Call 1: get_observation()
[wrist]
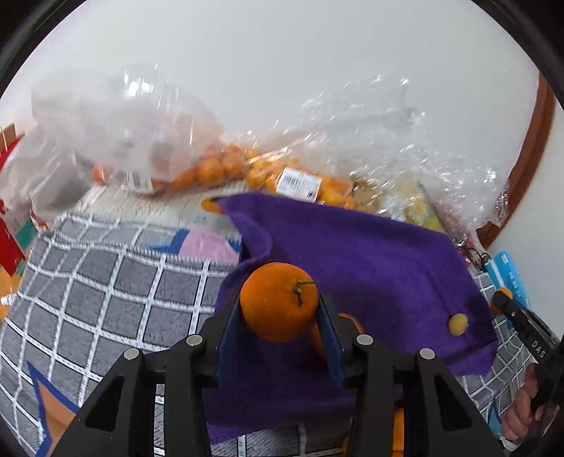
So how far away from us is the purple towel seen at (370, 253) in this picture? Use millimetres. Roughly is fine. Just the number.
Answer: 255
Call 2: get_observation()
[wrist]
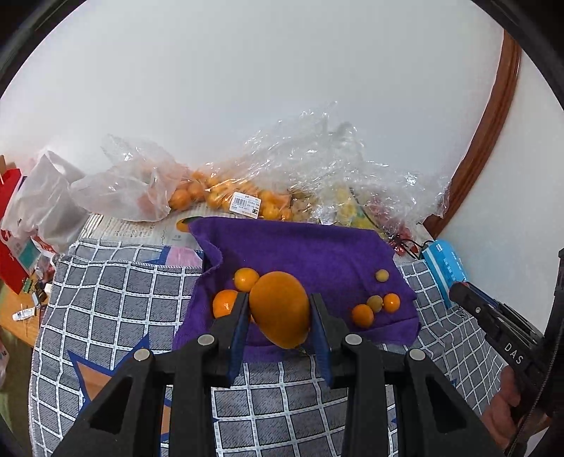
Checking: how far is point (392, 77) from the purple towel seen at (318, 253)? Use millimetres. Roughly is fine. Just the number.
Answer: 413
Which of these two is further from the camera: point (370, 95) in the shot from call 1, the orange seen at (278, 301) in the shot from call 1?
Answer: point (370, 95) in the shot from call 1
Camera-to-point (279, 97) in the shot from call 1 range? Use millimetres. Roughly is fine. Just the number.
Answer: 277
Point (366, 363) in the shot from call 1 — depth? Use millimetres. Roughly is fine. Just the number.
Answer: 63
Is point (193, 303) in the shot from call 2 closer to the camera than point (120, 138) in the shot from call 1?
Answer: no
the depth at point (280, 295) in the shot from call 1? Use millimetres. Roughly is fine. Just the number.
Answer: 101
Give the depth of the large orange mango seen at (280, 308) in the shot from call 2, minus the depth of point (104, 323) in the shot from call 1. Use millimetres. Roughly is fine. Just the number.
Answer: -25
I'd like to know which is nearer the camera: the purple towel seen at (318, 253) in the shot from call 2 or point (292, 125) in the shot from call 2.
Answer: point (292, 125) in the shot from call 2
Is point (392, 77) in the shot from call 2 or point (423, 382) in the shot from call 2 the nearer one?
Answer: point (423, 382) in the shot from call 2
